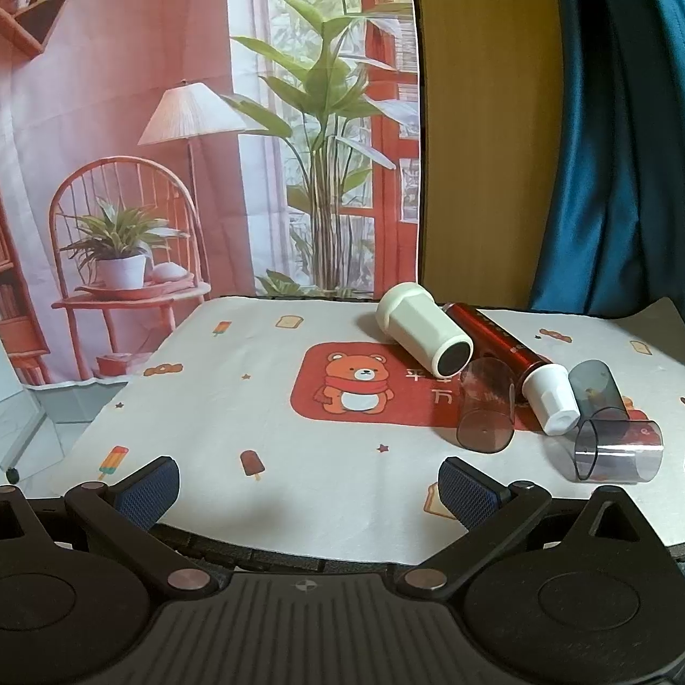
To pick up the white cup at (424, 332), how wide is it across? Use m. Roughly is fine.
About 0.07m.
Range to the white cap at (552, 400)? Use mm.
About 398mm.
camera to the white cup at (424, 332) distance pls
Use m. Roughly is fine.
The depth is 0.50m.
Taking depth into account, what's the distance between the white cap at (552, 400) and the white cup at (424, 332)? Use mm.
They're about 185mm apart.
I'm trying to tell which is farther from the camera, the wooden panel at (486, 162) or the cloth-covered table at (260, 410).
Probably the wooden panel.
